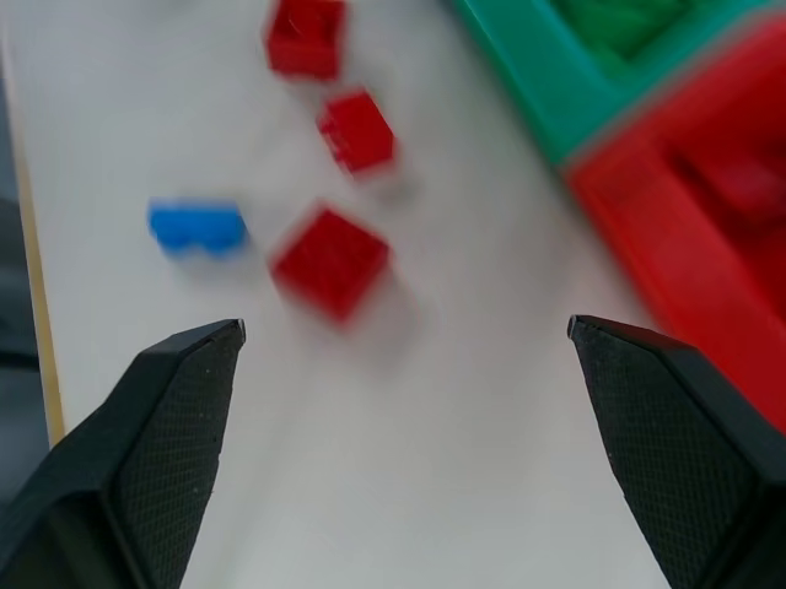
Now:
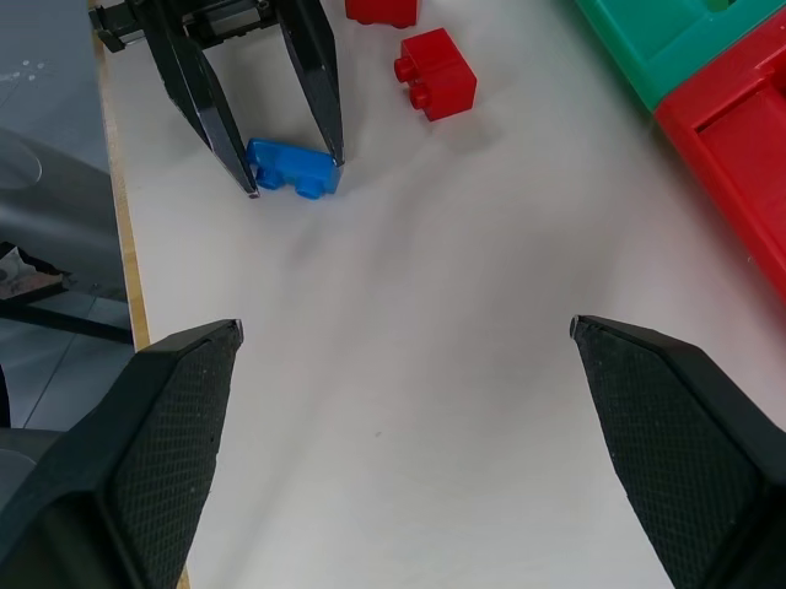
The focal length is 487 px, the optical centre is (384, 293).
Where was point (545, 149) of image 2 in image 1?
[464, 203]
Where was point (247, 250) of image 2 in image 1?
[155, 312]
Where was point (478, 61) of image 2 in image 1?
[399, 113]
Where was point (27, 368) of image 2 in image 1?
out of view
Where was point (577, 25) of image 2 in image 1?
[497, 78]
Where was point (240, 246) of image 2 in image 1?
[147, 307]
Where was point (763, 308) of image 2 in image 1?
hidden
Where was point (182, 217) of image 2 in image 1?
[86, 277]
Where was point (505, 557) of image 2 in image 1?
out of view
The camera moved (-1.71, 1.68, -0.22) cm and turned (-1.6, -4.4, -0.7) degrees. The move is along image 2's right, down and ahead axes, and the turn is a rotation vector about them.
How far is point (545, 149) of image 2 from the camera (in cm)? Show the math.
In image 1: (464, 203)
Lens distortion: small
With the camera's turn undone = (464, 203) rotated by (1.6, 4.4, 0.7) degrees = (505, 189)
Disparity in x = 505 - 545 = -40 px
Pixels from centre = 505 - 384 = 121 px
Depth = (focal length * move right - pixels from centre * move ahead) / disparity = (487 * (-1.71) - 121 * (-0.22)) / (-40) = (-832.77 - (-26.62)) / (-40) = -806.15 / (-40) = 20.2 cm
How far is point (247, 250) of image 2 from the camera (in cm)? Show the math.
In image 1: (155, 312)
Lens distortion: small
With the camera's turn undone = (155, 312) rotated by (1.6, 4.4, 0.7) degrees = (199, 296)
Disparity in x = 199 - 247 = -48 px
Pixels from centre = 199 - 384 = -185 px
Depth = (focal length * move right - pixels from centre * move ahead) / disparity = (487 * (-1.71) - (-185) * (-0.22)) / (-48) = (-832.77 - 40.7) / (-48) = -873.47 / (-48) = 18.2 cm
